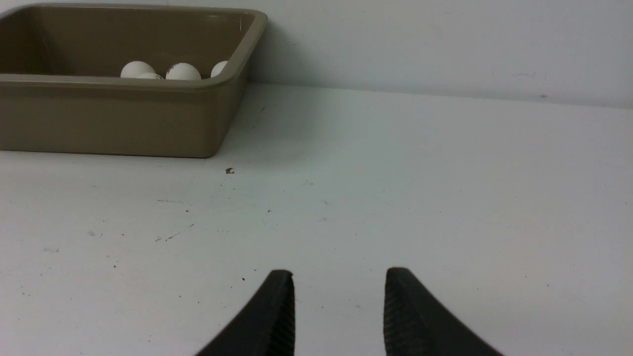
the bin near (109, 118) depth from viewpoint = 400 mm
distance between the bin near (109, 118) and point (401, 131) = 289 mm
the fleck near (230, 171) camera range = 425 mm
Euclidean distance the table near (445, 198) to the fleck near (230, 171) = 199 mm
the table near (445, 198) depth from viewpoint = 391 mm
